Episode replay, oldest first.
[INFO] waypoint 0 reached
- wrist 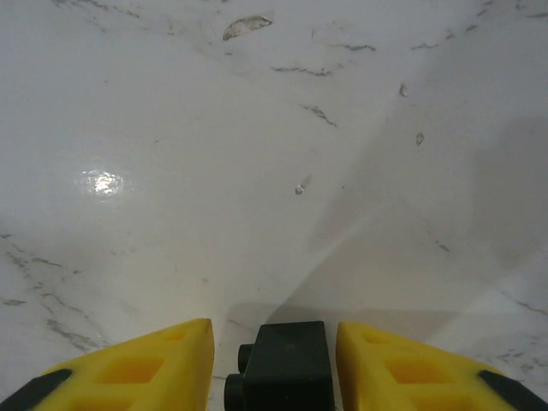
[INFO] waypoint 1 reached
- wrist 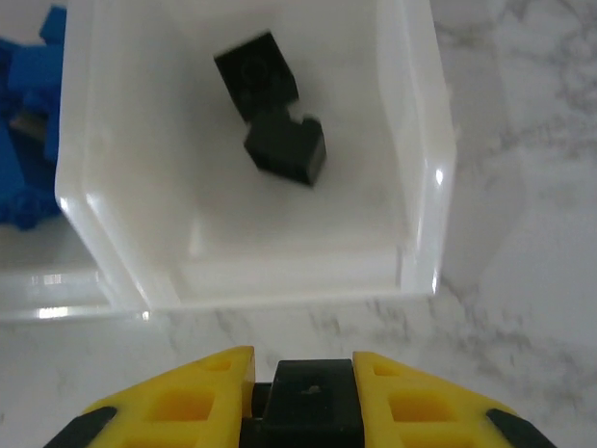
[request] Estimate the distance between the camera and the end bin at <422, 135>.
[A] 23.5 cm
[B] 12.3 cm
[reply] B
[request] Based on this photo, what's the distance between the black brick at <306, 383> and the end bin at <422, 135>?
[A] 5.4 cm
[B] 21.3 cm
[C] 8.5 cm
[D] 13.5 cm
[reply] C
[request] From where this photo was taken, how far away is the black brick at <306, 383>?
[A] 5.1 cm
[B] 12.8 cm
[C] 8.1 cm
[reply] C
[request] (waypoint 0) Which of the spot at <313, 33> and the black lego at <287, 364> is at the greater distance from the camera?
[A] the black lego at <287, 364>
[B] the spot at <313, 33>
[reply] B
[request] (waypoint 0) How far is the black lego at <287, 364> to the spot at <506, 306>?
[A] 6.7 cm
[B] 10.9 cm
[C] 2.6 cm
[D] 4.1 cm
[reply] A
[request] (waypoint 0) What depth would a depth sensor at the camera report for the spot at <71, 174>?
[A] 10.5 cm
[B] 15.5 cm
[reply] A
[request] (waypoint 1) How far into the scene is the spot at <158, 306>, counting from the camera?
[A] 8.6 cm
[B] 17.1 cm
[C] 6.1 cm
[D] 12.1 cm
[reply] B
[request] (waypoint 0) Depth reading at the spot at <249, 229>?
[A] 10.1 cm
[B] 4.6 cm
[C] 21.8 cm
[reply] A
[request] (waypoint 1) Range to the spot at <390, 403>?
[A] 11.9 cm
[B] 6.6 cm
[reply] B
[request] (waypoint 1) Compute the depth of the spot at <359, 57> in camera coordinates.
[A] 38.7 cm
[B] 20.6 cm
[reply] B
